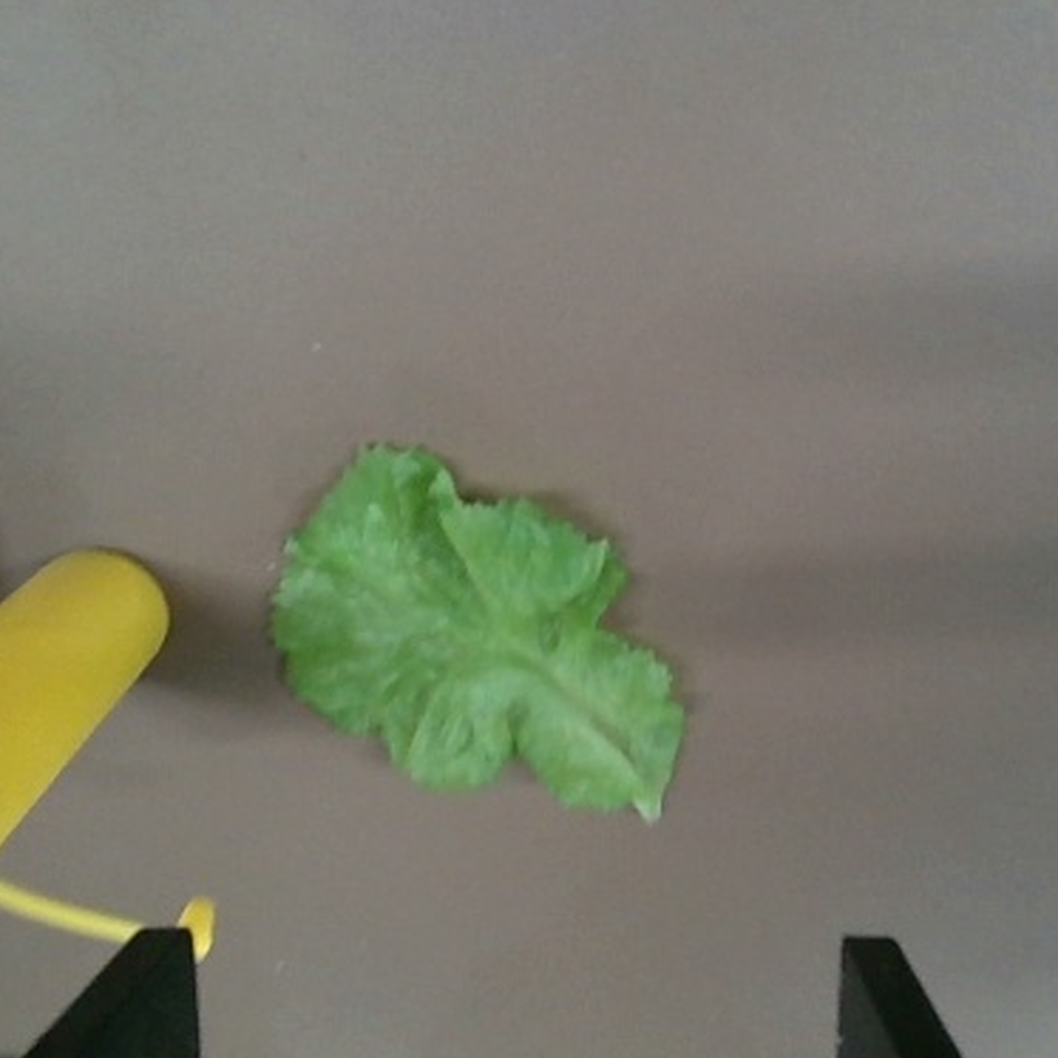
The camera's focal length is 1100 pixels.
[INFO] length estimate for the lettuce leaf: 6 inches
[INFO] the lettuce leaf depth estimate: 15 inches
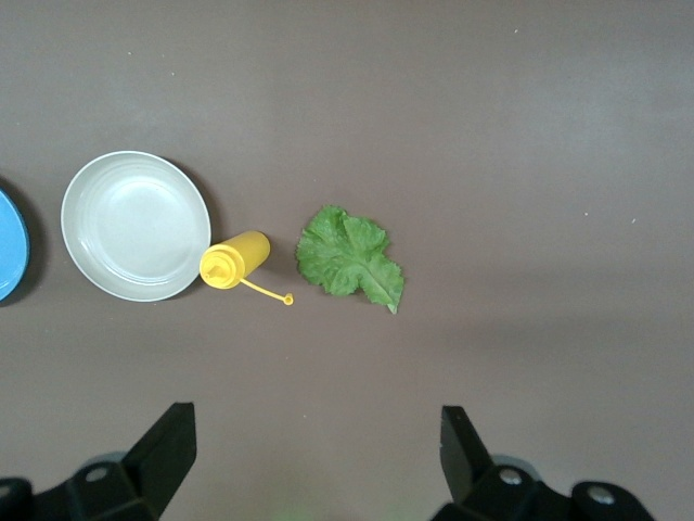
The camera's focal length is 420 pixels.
[INFO] the lettuce depth estimate: 22 inches
